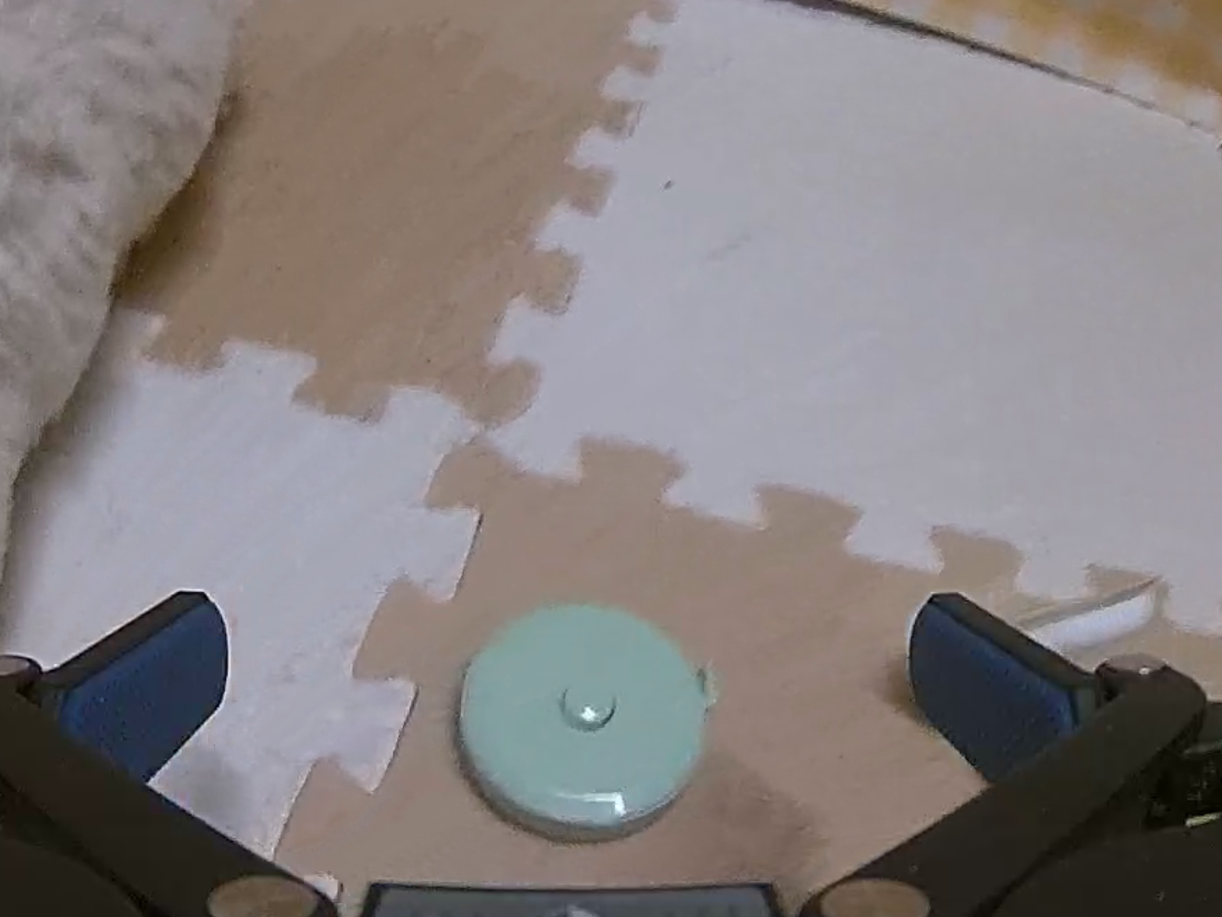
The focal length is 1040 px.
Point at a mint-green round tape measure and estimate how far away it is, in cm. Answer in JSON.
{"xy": [582, 710], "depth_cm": 19.3}
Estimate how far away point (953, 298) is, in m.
0.315
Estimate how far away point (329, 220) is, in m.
0.305
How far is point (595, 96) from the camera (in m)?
0.369
